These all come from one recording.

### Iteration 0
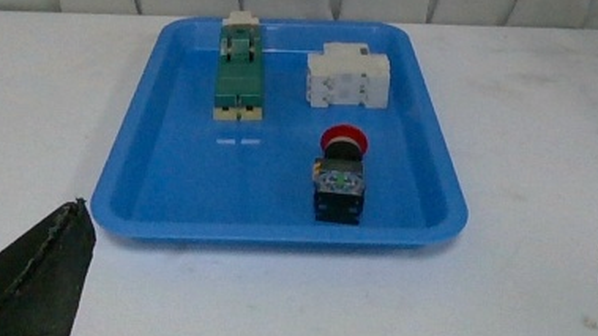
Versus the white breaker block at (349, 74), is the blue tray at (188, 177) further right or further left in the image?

Left


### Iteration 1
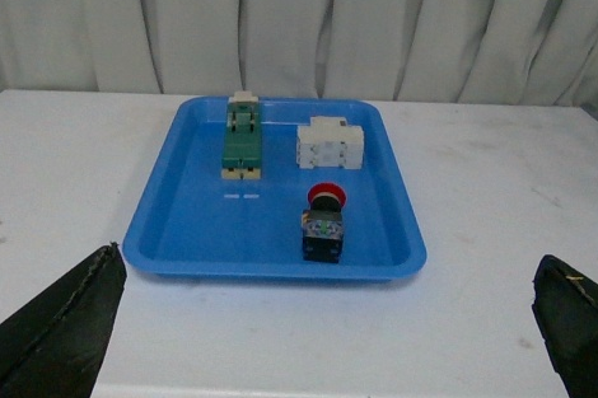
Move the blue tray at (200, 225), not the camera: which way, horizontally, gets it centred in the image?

Right

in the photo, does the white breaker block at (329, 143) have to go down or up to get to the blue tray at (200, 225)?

Down

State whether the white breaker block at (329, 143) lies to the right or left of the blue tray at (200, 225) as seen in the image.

Right

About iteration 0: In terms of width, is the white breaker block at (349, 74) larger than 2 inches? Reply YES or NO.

YES

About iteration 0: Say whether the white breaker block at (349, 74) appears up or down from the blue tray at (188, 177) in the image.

Up

